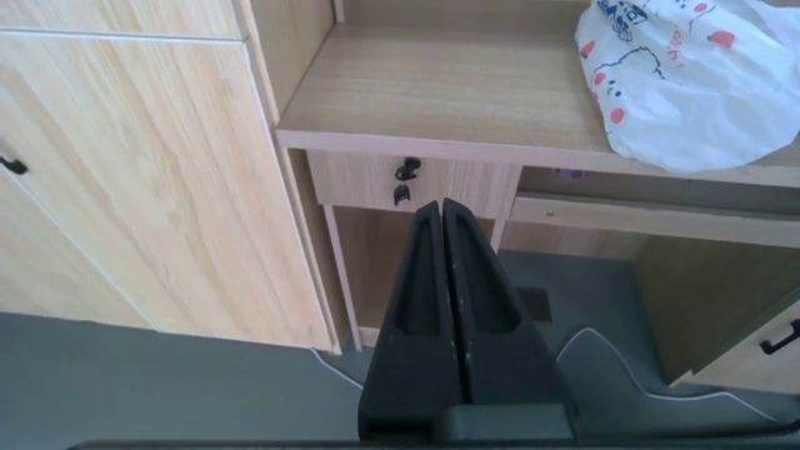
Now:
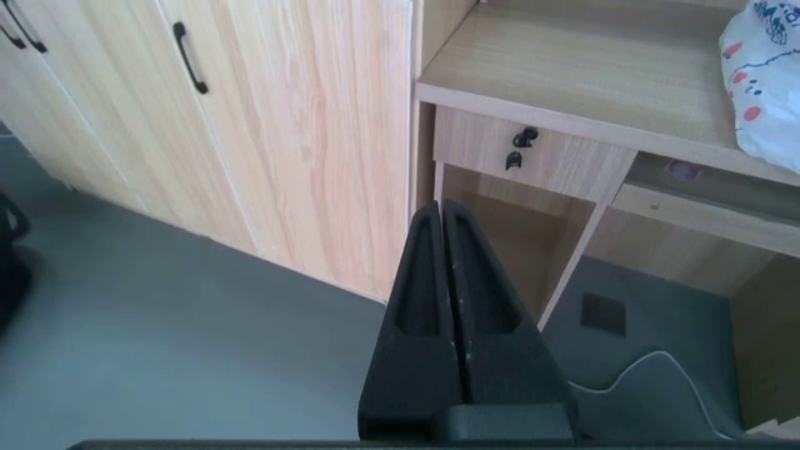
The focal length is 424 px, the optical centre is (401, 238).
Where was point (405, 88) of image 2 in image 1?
[265, 136]
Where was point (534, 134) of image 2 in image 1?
[416, 164]
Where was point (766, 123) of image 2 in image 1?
[631, 125]
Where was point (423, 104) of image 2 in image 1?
[291, 150]
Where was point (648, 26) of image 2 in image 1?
[509, 28]
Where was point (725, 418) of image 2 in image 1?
[650, 378]
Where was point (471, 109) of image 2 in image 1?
[344, 149]
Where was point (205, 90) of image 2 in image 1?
[23, 169]
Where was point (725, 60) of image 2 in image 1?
[584, 60]
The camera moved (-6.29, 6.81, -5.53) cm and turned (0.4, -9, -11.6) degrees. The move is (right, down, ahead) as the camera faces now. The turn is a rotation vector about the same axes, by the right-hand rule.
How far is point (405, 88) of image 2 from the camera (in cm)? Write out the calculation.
Same point in image 1: (265, 136)
Lens distortion: small
Corrected for the turn = (265, 136) rotated by (-0.4, 9, 11.6) degrees = (357, 125)
Shift in x = 357 - 405 = -48 px
Pixels from centre = 357 - 401 = -44 px
Depth = (focal length * move right - pixels from centre * move ahead) / shift = (424 * (-6.29) - (-44) * (-5.53)) / (-48) = (-2666.96 - 243.32) / (-48) = -2910.28 / (-48) = 60.6 cm
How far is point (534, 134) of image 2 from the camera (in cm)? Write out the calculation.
Same point in image 1: (416, 164)
Lens distortion: small
Corrected for the turn = (416, 164) rotated by (-0.4, 9, 11.6) degrees = (498, 177)
Shift in y = 177 - 134 = 43 px
Pixels from centre = 177 - 238 = -61 px
Depth = (focal length * move down - pixels from centre * move ahead) / shift = (424 * 6.81 - (-61) * (-5.53)) / 43 = (2887.44 - 337.33) / 43 = 2550.11 / 43 = 59.3 cm
